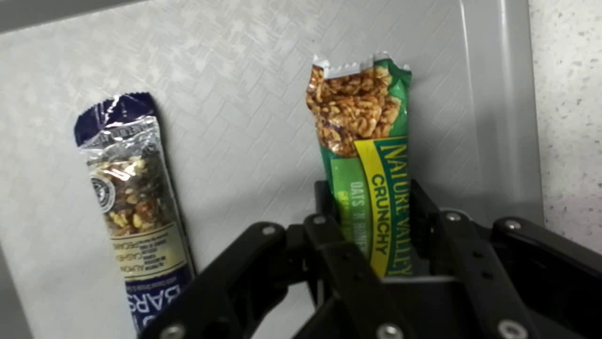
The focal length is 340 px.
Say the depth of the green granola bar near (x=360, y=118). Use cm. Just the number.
14.0
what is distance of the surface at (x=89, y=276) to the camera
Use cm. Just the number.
19.6
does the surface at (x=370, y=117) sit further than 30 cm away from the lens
no
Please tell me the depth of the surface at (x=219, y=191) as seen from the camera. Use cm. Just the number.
18.1
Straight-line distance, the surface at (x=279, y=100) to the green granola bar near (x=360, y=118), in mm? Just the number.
48
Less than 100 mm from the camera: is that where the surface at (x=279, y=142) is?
no
